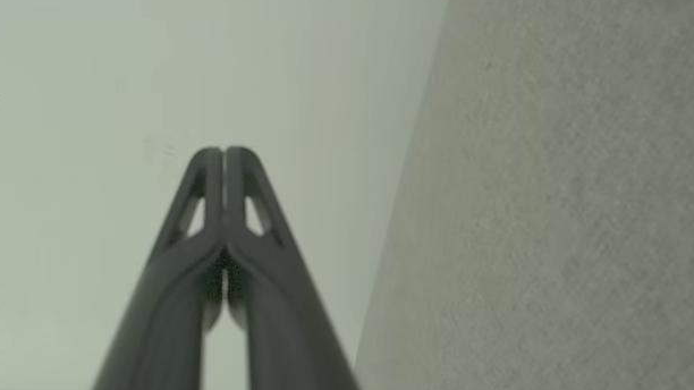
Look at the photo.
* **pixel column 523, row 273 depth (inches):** 10.2
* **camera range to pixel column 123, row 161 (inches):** 26.7
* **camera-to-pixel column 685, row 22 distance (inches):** 6.8
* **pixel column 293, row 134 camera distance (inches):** 28.1
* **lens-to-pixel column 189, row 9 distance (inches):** 22.7
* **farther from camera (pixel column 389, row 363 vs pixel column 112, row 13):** pixel column 112, row 13
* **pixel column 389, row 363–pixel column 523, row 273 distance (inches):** 8.2
